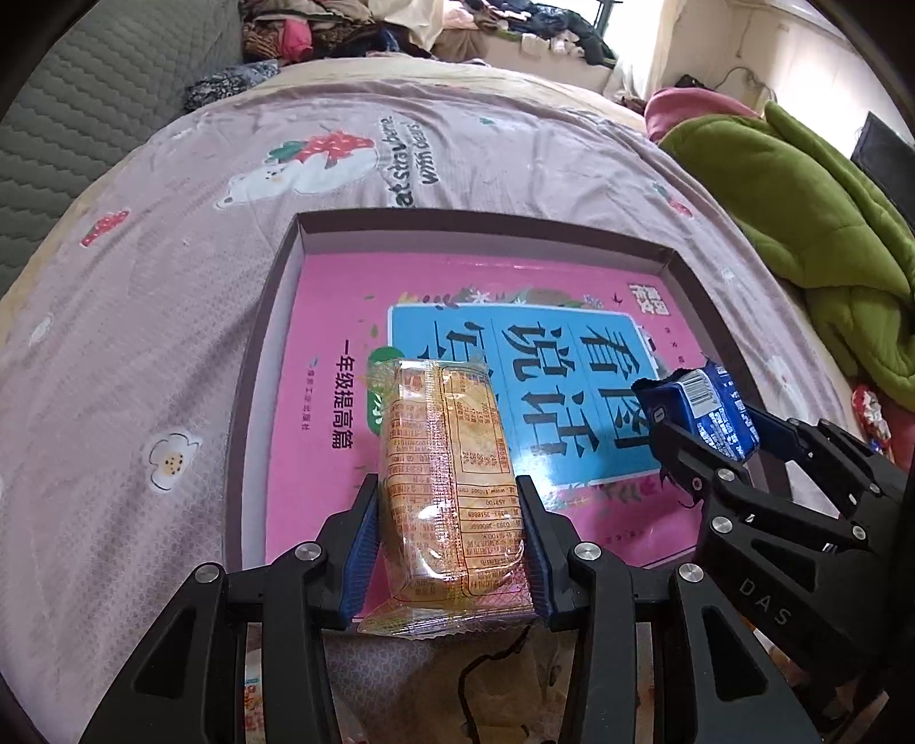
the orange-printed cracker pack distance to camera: 9.3 cm.
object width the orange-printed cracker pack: 4.0 cm.
